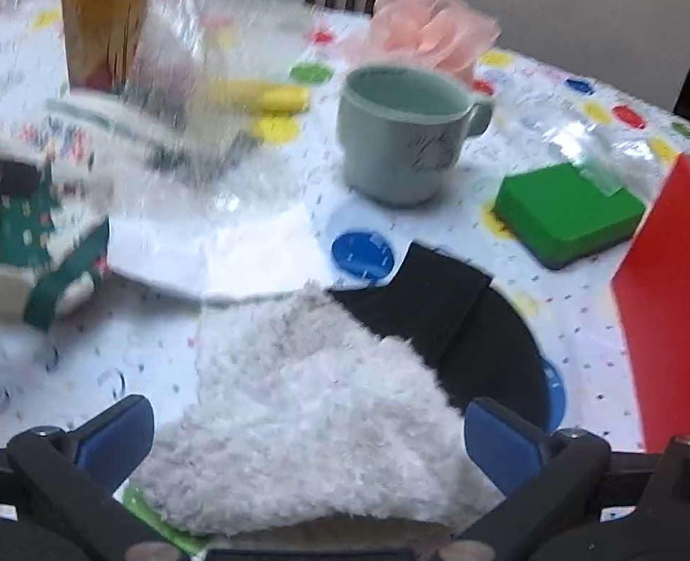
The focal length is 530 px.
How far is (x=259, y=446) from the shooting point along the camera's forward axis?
0.185 m

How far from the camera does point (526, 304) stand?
0.306 meters

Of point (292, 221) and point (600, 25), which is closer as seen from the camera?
point (292, 221)

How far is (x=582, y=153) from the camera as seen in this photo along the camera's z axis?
0.368 metres

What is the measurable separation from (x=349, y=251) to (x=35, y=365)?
0.624 feet

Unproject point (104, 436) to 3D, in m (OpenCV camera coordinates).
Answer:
(-0.051, 0.033, 0.101)

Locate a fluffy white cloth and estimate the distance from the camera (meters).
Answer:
[316,427], 0.185 meters

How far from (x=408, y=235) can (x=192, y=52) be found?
0.182 meters

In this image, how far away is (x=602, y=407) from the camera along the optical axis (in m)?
0.261

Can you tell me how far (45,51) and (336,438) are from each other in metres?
0.576

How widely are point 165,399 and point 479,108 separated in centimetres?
28.2

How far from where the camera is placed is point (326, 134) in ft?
1.365

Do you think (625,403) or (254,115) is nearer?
(625,403)

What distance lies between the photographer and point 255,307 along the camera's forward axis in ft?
0.874

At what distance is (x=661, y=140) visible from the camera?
508 mm

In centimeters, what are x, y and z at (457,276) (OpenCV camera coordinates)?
(5.7, -0.2, 27.0)

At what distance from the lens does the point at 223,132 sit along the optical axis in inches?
14.30

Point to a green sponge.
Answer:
(566, 213)

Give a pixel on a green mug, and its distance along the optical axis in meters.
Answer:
[403,134], 0.307 meters

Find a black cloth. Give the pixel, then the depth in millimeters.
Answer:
[453,312], 258 millimeters
